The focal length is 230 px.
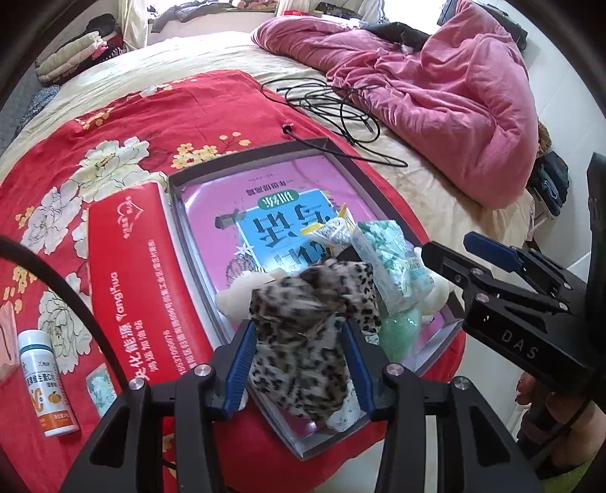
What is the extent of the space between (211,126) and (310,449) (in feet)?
1.468

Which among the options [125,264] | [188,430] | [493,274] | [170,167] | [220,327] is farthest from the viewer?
[493,274]

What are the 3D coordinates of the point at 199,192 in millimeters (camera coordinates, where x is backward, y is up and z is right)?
(-243, 85, -118)

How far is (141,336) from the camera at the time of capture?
0.103 m

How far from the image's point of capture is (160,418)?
0.064m

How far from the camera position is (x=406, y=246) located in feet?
0.584

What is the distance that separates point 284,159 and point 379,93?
344 millimetres

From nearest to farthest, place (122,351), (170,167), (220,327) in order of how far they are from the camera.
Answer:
(122,351) < (220,327) < (170,167)

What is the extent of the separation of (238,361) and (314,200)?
0.227m

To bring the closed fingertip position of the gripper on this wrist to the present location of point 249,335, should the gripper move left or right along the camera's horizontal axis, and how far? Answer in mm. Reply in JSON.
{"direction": "left", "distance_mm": 24}

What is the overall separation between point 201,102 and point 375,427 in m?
0.587

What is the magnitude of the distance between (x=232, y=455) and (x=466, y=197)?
0.564 metres

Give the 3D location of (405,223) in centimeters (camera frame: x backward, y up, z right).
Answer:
(-25.2, 4.9, 12.3)

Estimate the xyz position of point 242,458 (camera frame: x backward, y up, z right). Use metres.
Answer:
(-0.140, -0.161, -0.049)

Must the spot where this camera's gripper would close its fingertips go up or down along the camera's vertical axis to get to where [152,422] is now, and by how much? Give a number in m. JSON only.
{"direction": "down", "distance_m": 0.021}

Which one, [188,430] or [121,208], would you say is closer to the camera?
[188,430]

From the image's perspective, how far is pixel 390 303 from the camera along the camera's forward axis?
0.164 meters

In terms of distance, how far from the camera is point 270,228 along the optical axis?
24.6 cm

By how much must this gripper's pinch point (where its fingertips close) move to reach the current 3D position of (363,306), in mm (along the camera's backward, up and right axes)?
(-1, 11, 37)

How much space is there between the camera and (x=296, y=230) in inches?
9.87

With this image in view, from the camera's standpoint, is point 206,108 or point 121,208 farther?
point 206,108

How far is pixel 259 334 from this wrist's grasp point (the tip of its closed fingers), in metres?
0.026

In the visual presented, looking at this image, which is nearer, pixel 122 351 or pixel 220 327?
pixel 122 351

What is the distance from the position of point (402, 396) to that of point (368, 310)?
0.073m

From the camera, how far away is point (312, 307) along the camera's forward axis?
12.6 centimetres

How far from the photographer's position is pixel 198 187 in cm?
24.5

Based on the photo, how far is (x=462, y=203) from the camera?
0.370m
